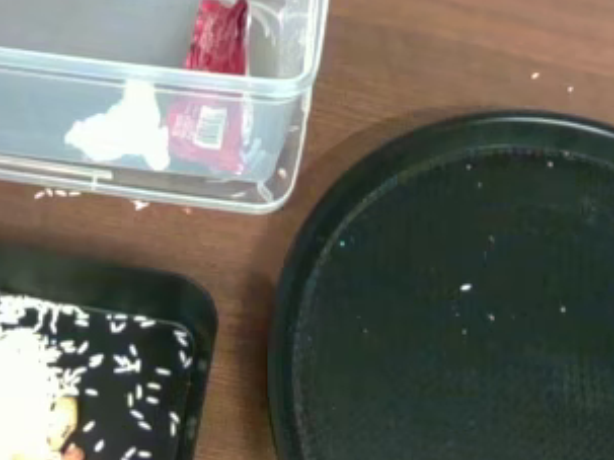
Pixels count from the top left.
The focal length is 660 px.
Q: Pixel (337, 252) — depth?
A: Looks like 38.7 cm.
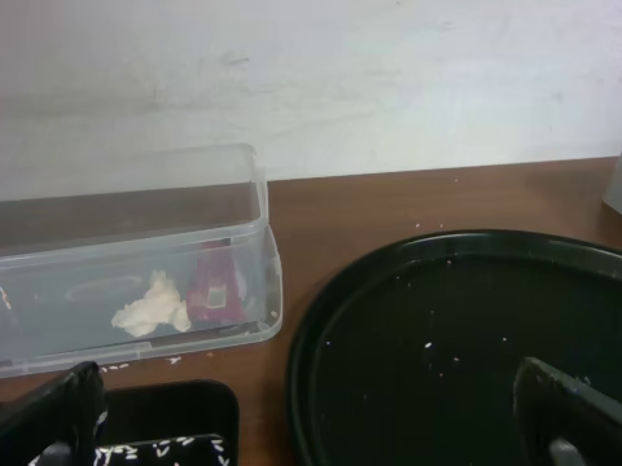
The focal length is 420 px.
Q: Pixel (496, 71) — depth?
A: Looks like 57.5 cm.
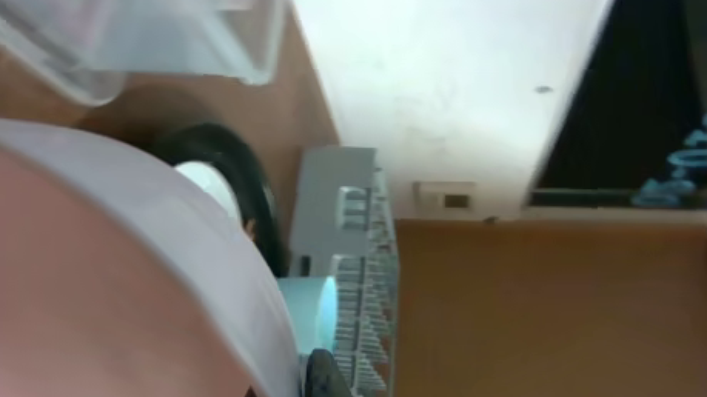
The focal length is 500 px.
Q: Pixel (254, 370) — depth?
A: Looks like 6.8 cm.
